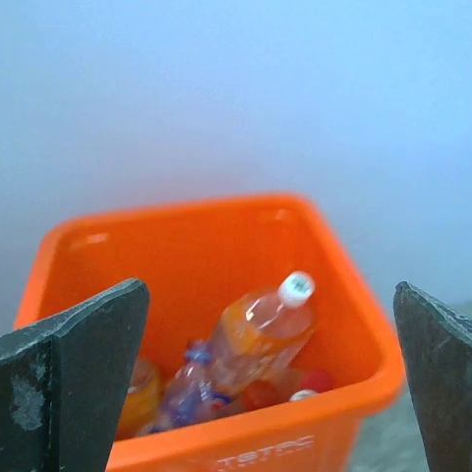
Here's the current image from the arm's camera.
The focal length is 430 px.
Determine whether the bottle located at [263, 329] is wider than 10 inches.
=> no
Is the bin located at [210, 250] farther from the camera than the bottle located at [263, 329], or is it the other way around?
=> the bin
